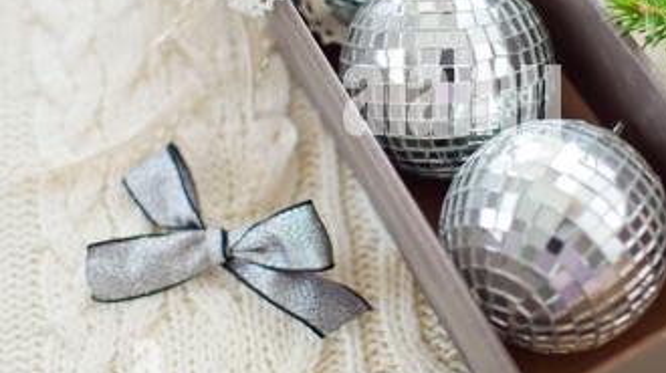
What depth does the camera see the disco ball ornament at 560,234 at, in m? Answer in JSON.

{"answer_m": 0.473}

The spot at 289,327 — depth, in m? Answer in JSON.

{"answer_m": 0.532}

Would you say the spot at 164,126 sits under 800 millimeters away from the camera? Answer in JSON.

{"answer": true}

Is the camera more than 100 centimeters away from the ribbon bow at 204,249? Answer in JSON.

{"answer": false}

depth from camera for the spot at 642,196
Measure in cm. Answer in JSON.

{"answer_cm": 48.2}

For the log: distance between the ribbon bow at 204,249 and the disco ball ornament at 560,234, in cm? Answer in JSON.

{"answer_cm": 12.0}

